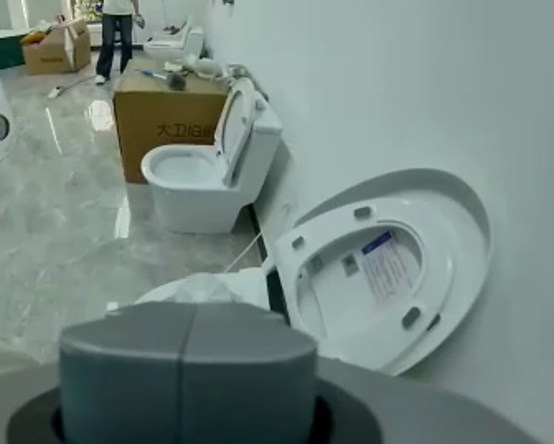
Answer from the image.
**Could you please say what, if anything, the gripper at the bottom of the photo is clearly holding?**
Nothing that can be seen

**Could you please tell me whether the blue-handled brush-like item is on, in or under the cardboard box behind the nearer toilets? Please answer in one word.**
On

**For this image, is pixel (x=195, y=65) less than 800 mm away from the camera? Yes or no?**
no

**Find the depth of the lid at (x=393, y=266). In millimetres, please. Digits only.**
528

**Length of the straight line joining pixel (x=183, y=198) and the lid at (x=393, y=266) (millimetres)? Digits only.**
907

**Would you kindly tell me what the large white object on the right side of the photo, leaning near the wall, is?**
A raised toilet seat and lid

